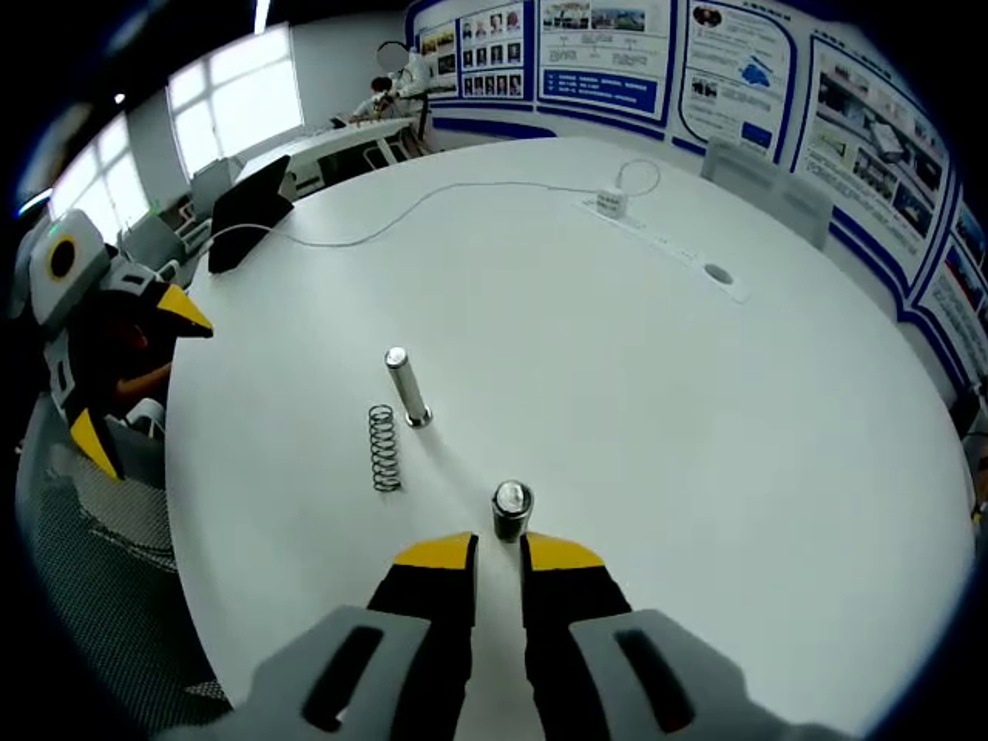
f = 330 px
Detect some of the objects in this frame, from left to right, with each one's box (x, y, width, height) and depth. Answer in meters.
- white desk: [236, 117, 179, 65], 1.253 m
- gray office chair: [361, 144, 28, 26], 1.714 m
- metal spring: [369, 404, 32, 88], 0.186 m
- metal cylinder: [384, 347, 48, 81], 0.150 m
- metal cylinder: [492, 480, 42, 63], 0.109 m
- white power strip: [574, 198, 176, 106], 0.311 m
- white plug adapter: [596, 174, 32, 45], 0.360 m

